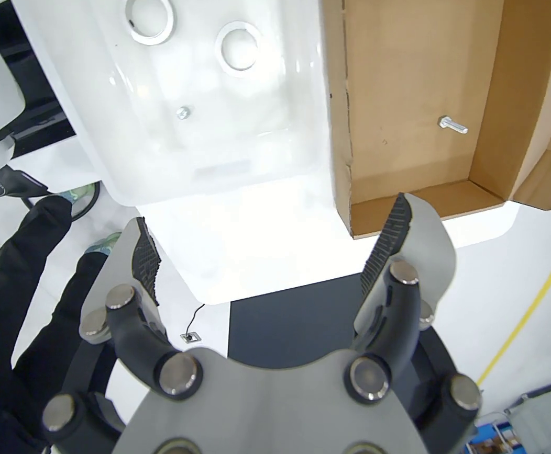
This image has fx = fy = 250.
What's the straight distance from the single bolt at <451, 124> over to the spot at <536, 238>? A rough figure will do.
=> 79 inches.
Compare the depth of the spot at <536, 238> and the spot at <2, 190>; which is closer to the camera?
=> The spot at <2, 190>.
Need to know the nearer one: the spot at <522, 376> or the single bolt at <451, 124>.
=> The single bolt at <451, 124>.
